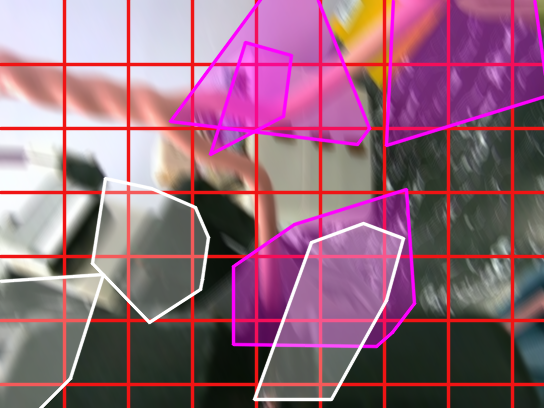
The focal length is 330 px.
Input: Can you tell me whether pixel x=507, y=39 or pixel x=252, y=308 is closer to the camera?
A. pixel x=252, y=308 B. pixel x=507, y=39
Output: A
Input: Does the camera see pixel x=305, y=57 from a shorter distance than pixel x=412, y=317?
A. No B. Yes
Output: A
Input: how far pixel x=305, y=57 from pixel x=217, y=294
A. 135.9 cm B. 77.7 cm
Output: B
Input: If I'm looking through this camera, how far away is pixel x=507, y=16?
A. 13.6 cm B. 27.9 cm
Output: B
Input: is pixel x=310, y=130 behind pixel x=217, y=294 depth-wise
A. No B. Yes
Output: B
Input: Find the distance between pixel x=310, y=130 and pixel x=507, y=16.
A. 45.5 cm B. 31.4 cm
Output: B
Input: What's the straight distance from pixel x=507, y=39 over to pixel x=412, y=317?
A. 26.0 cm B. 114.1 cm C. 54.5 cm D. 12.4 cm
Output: C
